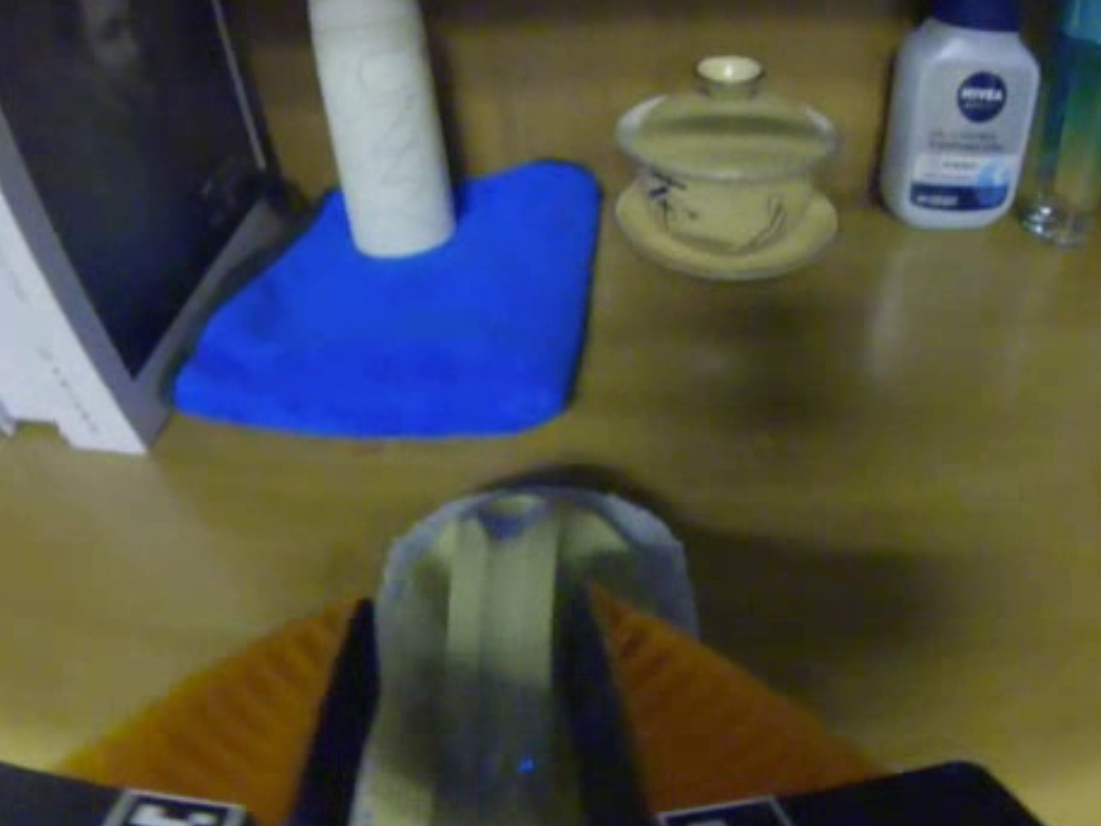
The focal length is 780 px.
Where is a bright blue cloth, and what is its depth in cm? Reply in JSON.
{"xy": [418, 346], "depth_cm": 24.3}
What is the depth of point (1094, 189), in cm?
26.1
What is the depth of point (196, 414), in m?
0.254
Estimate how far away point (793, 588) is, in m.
0.171
